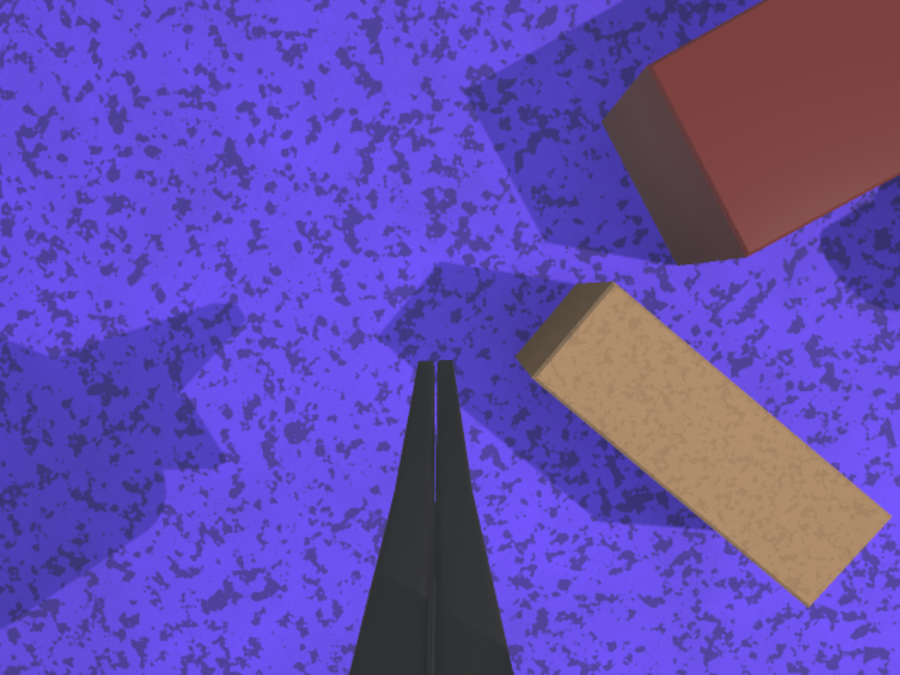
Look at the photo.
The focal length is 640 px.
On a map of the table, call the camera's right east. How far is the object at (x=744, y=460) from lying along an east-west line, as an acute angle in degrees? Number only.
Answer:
40
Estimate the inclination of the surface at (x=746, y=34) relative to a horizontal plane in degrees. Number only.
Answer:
0
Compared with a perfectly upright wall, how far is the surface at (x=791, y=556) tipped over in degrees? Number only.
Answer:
90
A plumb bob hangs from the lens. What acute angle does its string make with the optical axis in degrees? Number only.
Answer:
4
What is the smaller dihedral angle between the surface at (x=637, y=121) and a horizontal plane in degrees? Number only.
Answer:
90
